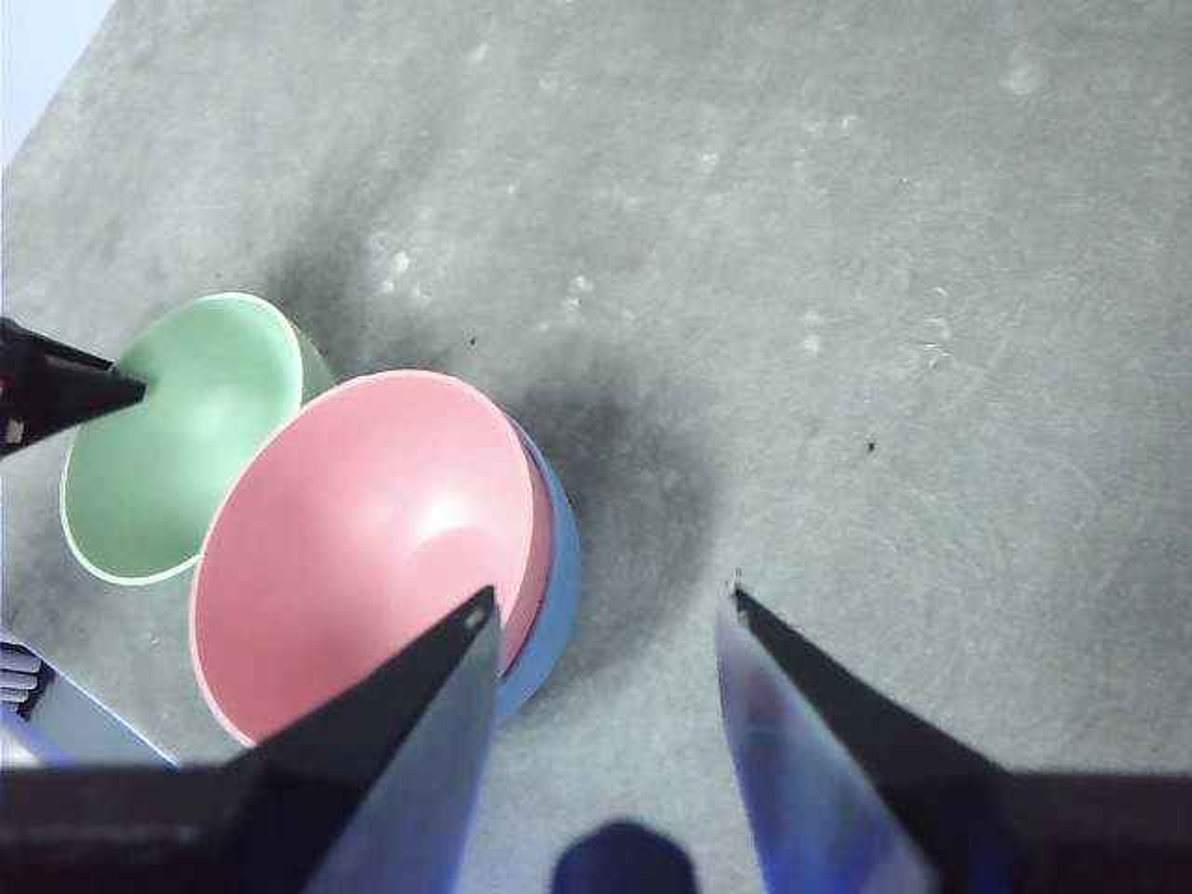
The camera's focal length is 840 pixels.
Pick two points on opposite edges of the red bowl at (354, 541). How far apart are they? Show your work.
Physical span: about 14.4 cm
Edges: (192, 593), (546, 490)
Span in pixels = sqrt((546 - 192)^2 + (593 - 490)^2) = 369 px
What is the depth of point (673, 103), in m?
0.45
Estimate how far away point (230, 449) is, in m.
0.46
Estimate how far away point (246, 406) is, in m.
0.46
